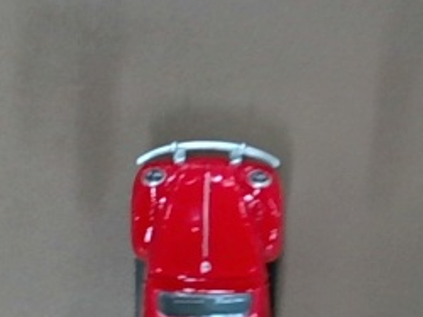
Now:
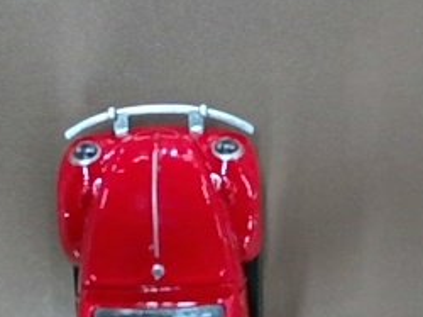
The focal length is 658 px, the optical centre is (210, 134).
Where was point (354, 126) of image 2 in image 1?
[375, 182]
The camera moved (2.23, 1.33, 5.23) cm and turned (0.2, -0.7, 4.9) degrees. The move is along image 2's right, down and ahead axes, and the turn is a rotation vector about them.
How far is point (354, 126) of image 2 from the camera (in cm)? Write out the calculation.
Match in image 1: (375, 182)
Lens distortion: small
With the camera's turn undone = (375, 182) rotated by (-0.2, 0.7, -4.9) degrees = (387, 170)
Parallax in y = 170 - 126 = 44 px
Pixels from centre = 170 - 134 = 36 px
Depth = (focal length * move down - pixels from centre * move ahead) / parallax = (658 * 1.33 - 36 * 5.23) / 44 = (875.14 - 188.28) / 44 = 686.86 / 44 = 15.6 cm
